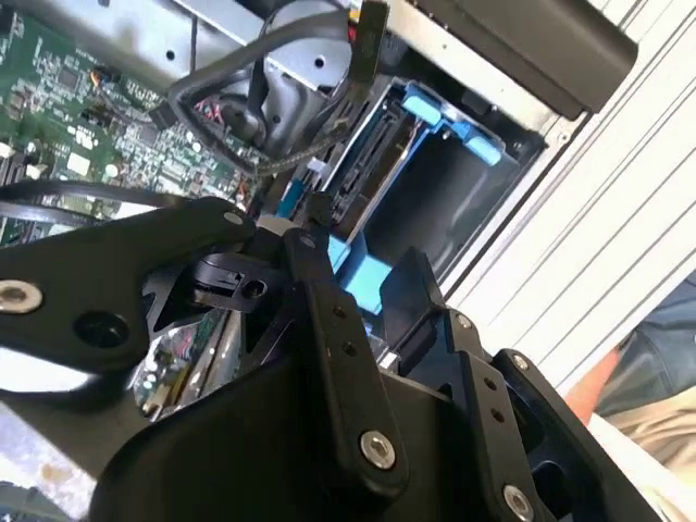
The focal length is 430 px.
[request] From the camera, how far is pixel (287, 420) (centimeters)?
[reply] 7.0
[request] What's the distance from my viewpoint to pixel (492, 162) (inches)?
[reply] 7.3
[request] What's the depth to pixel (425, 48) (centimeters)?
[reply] 15.6
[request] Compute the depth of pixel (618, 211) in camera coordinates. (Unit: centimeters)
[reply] 36.9
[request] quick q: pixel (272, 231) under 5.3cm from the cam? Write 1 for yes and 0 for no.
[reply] 0
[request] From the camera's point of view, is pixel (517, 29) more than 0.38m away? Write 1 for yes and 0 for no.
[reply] 0
